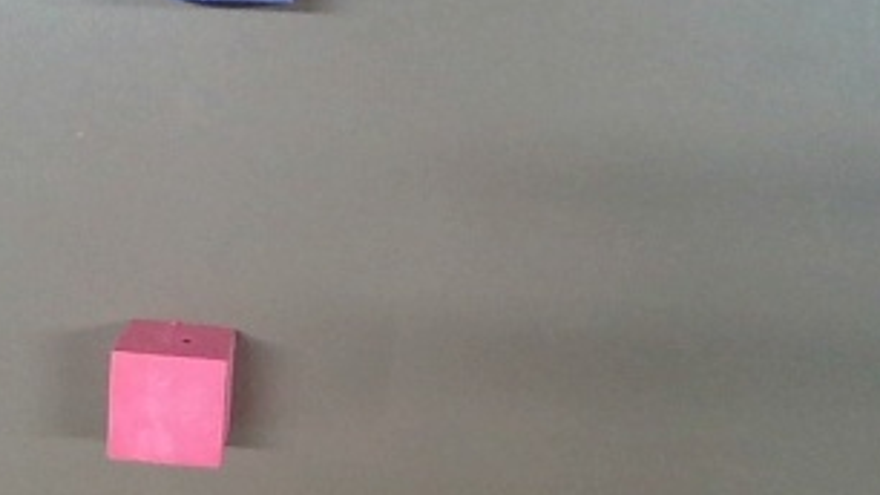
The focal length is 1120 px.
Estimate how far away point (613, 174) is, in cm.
60.5
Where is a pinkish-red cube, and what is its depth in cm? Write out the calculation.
Location: (171, 369)
Edges: (164, 464), (175, 324)
Span in the image = sqrt((175 - 164)^2 + (464 - 324)^2) = 140 px
Physical span: about 7.7 cm
Depth = focal length * physical span / span in the image = 1120 * 7.7 / 140 = 61.6 cm
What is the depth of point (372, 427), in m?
0.64
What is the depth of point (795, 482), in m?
0.64
